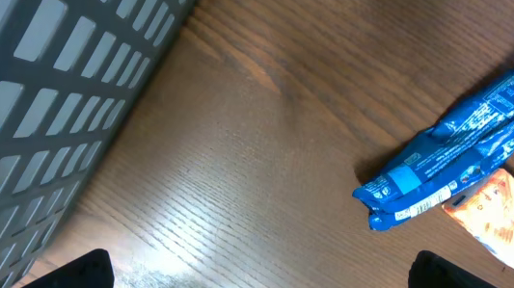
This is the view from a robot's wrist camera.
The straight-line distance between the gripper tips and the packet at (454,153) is 9.0 inches.
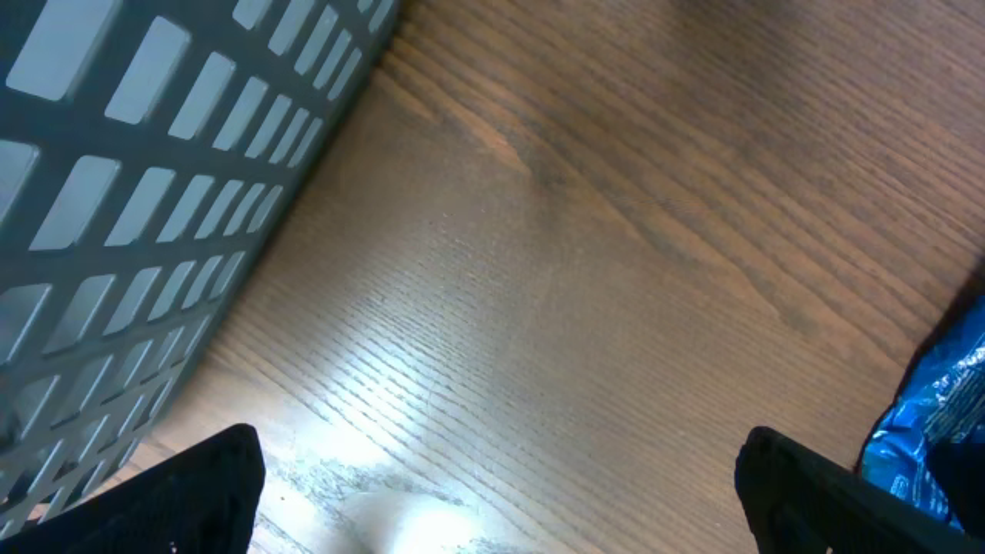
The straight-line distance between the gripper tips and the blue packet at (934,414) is 11.8 inches.
